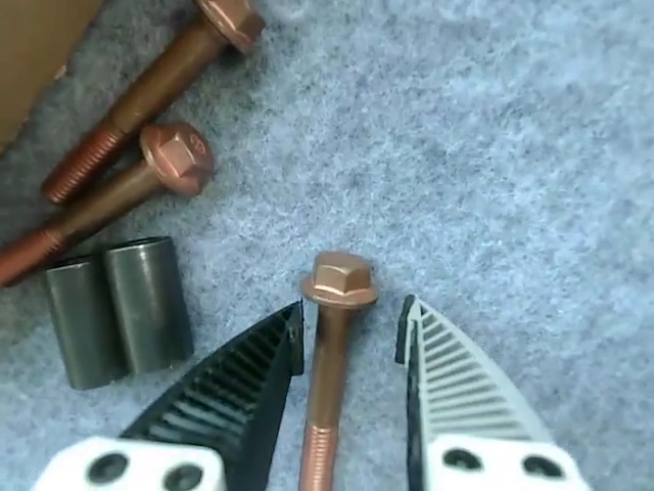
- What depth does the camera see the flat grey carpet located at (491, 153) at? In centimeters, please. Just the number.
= 11.6
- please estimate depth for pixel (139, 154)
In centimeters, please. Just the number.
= 12.4
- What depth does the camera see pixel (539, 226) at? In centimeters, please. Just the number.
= 11.8
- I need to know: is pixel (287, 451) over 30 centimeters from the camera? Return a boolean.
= False
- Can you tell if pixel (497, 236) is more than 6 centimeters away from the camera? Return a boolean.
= True
